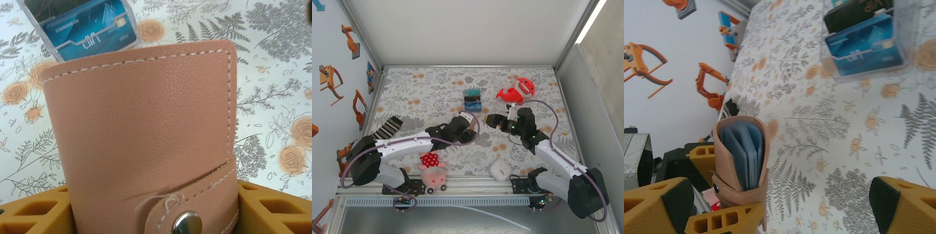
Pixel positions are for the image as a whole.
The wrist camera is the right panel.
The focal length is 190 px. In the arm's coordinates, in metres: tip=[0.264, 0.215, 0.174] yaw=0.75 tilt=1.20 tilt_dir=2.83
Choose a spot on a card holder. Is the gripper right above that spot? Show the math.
Card holder: pixel (741, 163)
Spot straight below the gripper: (913, 201)
Error right in the picture ≈ -0.065 m
Error up in the picture ≈ 0.026 m
Picture right, in the arm's axes = (cos(yaw), sin(yaw)) = (cos(0.75), sin(0.75)) = (0.732, 0.682)
Picture up, in the arm's axes = (-sin(yaw), cos(yaw)) = (-0.682, 0.732)
Move = error right × picture right + error up × picture up = -0.065 × (0.732, 0.682) + 0.026 × (-0.682, 0.732) = (-0.065, -0.025) m
Target = tip + move = (0.264, 0.215) + (-0.065, -0.025) = (0.199, 0.190) m
Length of the move = √((-0.065)² + (-0.025)²) = 0.070 m
Lined up (within 0.02 m)? 0.070 ≥ 0.02, so no
